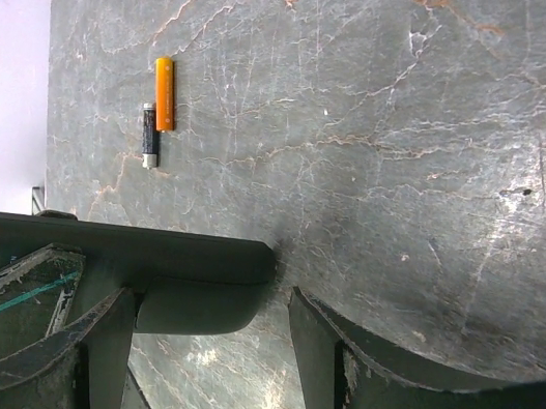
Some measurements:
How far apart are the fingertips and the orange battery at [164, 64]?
16.1 cm
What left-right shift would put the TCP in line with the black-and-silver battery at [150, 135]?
4.0 cm to the left
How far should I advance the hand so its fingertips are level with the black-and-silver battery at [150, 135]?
14.7 cm
